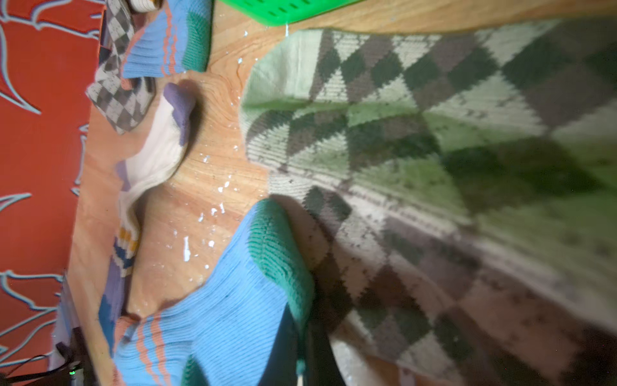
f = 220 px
Depth reading at the point at x=146, y=310?
A) 22.2 cm B) 90.4 cm C) 44.8 cm D) 182.4 cm
Answer: A
Which is nearer in depth, the point at x=178, y=216 or the point at x=442, y=57?
A) the point at x=442, y=57 B) the point at x=178, y=216
Answer: A
does the point at x=470, y=42 exceed 4 cm in distance from the camera
A) No B) Yes
Answer: B
does the point at x=231, y=121 sit further than 30 cm away from the lens
A) No B) Yes
Answer: A
The point at x=275, y=326: less than 20 cm from camera?
A) Yes B) No
Answer: A
How long would a straight line from the point at x=231, y=121 to the point at x=275, y=326 be?
A) 48.0 cm B) 25.0 cm C) 13.0 cm D) 92.3 cm
Answer: C
Looking at this photo, what's the depth of the point at x=298, y=186?
A) 11.5 cm B) 8.1 cm
Answer: A
